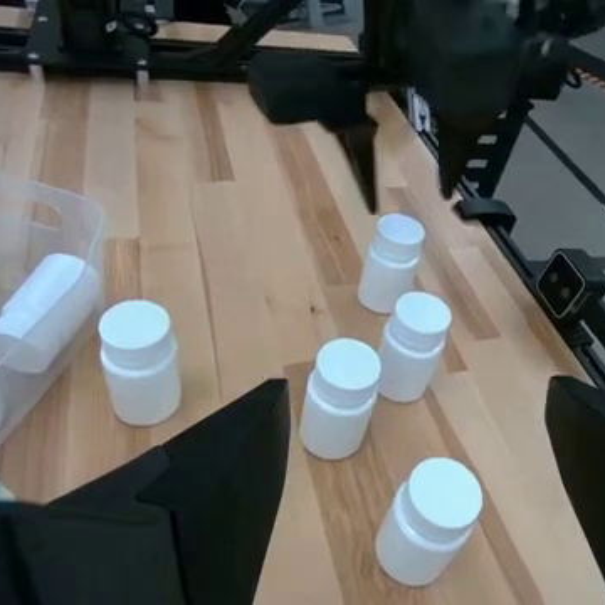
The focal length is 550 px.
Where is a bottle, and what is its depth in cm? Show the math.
Pixel: (343, 380)
Endpoints: (306, 392), (373, 405)
Size in the image = sqrt((373 - 306)**2 + (405 - 392)**2) = 68 px
Actual size ~ 3.8 cm
Depth = focal length * actual size / size in the image = 550 * 3.8 / 68 = 30.7 cm
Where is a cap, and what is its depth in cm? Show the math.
Pixel: (444, 494)
Endpoints: (413, 527), (470, 470)
Size in the image = sqrt((470 - 413)**2 + (527 - 470)**2) = 81 px
Actual size ~ 3.8 cm
Depth = focal length * actual size / size in the image = 550 * 3.8 / 81 = 25.8 cm
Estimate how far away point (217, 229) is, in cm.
46.6
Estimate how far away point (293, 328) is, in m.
0.401
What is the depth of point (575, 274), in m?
0.434
